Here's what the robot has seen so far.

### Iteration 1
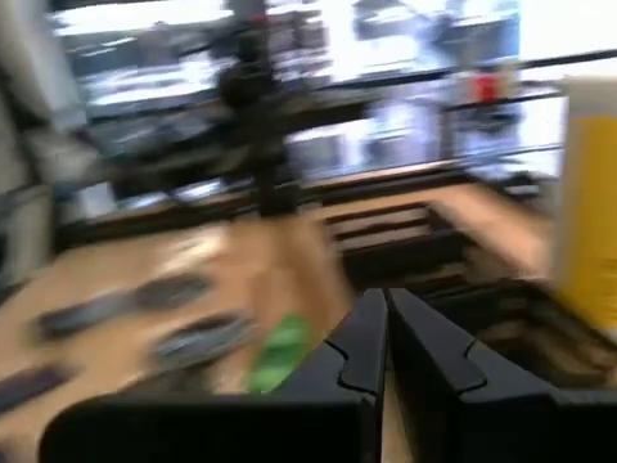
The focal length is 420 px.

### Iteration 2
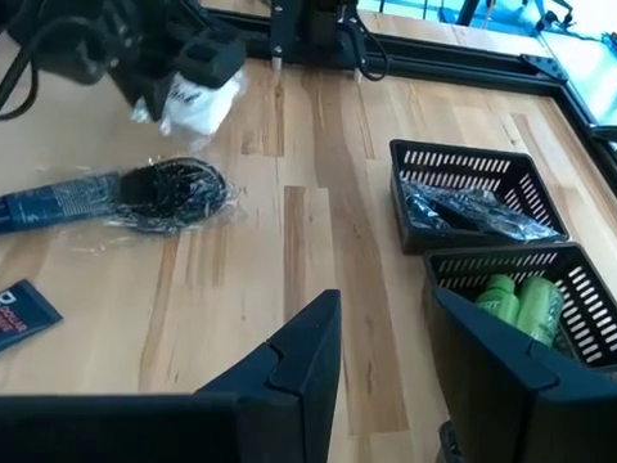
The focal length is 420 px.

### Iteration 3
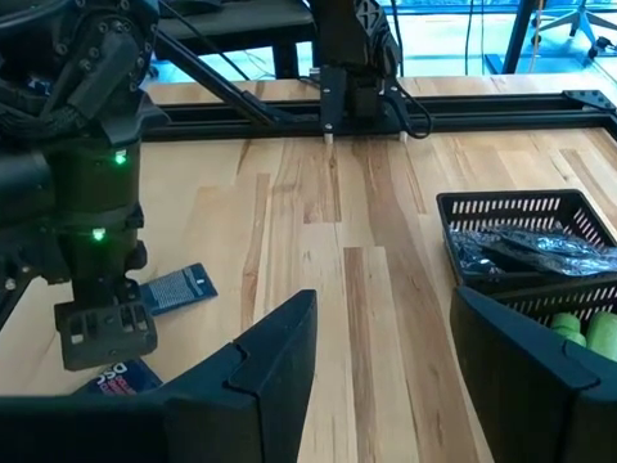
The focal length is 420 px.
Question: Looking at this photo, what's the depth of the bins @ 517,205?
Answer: 0.419 m

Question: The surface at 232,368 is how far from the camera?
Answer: 0.066 m

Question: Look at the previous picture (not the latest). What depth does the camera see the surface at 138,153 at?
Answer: 0.416 m

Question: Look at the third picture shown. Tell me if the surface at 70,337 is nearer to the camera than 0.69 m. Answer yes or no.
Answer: Yes

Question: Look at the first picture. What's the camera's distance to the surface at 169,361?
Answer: 0.380 m

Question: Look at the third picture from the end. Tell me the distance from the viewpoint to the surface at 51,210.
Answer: 0.713 m

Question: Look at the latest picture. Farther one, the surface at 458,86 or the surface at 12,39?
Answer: The surface at 458,86

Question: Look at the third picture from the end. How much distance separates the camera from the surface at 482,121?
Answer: 3.224 m

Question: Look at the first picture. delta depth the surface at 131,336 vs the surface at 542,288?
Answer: 0.120 m

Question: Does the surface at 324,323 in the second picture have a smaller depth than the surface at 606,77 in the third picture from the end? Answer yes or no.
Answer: Yes

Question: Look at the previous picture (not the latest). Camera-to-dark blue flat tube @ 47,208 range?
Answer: 0.343 m

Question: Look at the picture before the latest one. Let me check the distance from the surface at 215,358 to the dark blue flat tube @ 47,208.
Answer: 0.178 m

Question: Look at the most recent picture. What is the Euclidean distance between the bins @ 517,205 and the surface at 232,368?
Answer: 0.426 m

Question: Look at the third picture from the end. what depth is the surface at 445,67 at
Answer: 3.338 m

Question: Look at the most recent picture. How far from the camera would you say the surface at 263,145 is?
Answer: 0.595 m

